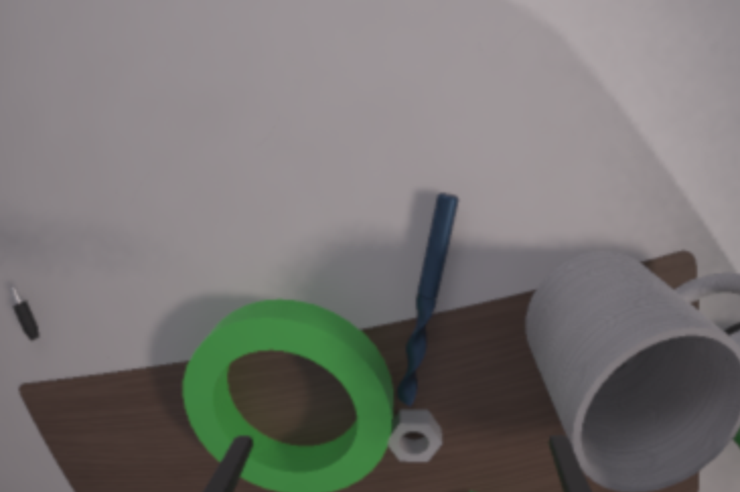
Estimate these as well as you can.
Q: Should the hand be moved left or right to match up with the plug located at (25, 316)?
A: For alignment with the plug located at (25, 316), the direction of travel is left.
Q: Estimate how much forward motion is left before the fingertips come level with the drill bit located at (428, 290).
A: The approach depth from the fingertips to the drill bit located at (428, 290) is about 11.9 centimeters.
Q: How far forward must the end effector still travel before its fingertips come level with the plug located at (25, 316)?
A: In the gripper's forward direction, the gap from the tips to the plug located at (25, 316) measures 11.8 centimeters.
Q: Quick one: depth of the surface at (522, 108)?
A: As far as I can tell, the surface at (522, 108) is 24.3 centimeters from the camera.
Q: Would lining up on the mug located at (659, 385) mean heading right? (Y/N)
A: Y
